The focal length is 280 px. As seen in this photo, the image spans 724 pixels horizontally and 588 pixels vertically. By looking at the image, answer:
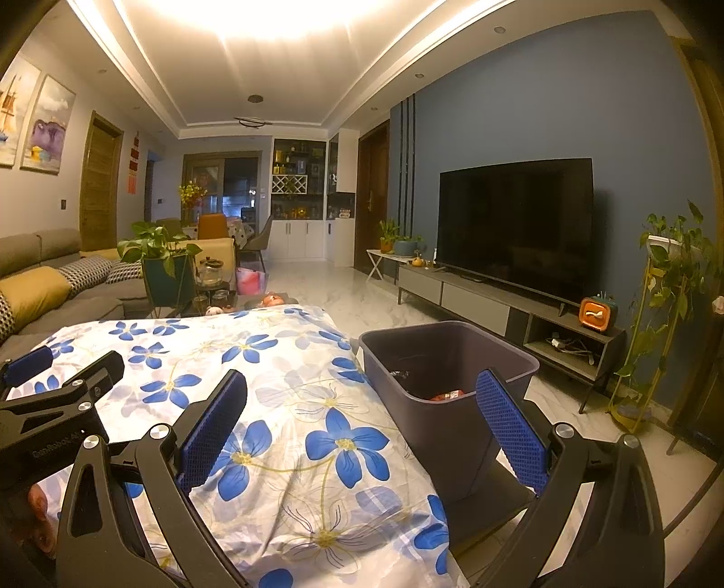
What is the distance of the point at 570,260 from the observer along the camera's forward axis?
124.0 centimetres

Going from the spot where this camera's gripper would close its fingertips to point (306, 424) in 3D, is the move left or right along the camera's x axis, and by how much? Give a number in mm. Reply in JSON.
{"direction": "left", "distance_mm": 63}

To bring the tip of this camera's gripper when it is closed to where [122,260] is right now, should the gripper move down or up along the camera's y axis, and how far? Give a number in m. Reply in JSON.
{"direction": "up", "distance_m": 0.140}

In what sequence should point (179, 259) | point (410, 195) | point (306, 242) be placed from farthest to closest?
point (306, 242) > point (410, 195) > point (179, 259)

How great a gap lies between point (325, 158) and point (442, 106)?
310.7 cm

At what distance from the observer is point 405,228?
10.653 feet

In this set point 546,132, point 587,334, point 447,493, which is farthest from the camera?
point 546,132

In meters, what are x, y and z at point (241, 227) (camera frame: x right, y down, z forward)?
(-1.595, -0.933, 3.444)

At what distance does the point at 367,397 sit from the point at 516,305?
139.3 cm

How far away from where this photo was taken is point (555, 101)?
116.1 cm

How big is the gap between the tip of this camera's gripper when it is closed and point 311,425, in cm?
20.4

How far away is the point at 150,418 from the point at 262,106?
182.90 inches

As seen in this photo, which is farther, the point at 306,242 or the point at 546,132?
the point at 306,242

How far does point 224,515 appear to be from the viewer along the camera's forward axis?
7.10 inches

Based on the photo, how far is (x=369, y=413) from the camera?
0.340m

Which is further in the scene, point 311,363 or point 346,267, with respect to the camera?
point 346,267

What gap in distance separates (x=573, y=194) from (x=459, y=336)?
1.336m

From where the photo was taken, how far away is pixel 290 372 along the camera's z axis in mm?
378

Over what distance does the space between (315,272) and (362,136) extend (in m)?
2.500

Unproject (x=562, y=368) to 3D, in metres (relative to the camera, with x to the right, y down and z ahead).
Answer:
(1.000, 0.357, 1.086)

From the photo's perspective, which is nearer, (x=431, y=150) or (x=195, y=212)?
(x=431, y=150)

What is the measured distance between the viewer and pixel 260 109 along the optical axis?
3555mm

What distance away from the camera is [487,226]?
6.087 ft

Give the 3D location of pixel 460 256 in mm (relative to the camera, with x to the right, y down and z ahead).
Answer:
(821, -331, 2171)

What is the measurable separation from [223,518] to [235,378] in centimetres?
21.0

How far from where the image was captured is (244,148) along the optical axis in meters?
4.397

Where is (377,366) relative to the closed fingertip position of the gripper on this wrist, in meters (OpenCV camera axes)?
(0.022, 0.059, 0.250)
